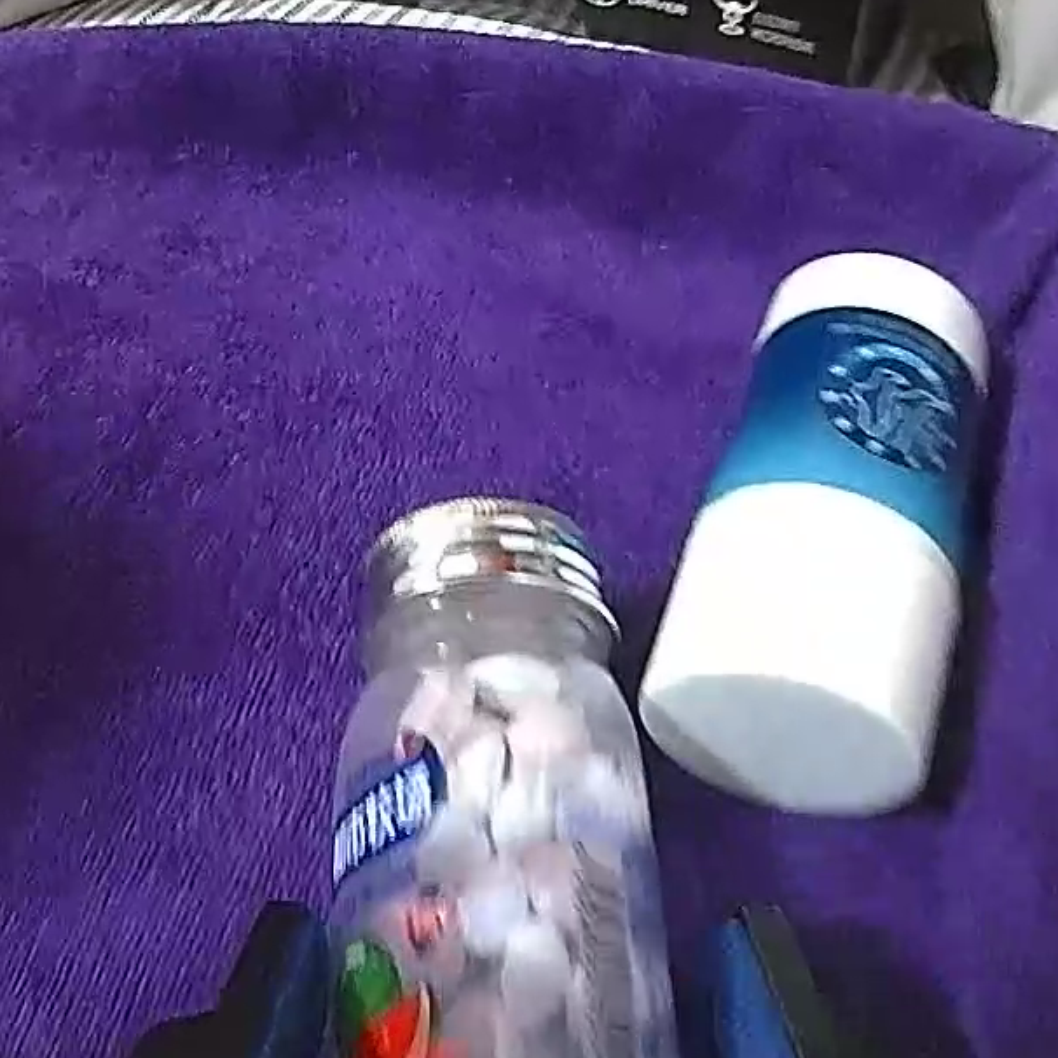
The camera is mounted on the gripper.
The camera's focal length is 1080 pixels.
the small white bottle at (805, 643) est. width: 0.03 meters
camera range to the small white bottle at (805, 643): 0.11 meters
